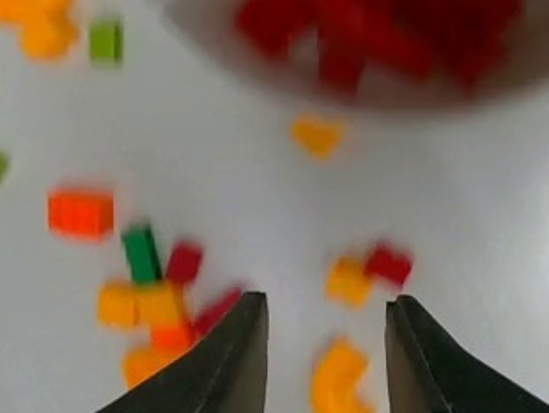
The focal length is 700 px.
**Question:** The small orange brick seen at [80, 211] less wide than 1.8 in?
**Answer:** yes

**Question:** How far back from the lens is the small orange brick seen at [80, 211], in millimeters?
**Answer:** 268 mm

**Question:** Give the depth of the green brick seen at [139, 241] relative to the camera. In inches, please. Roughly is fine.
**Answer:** 11 in

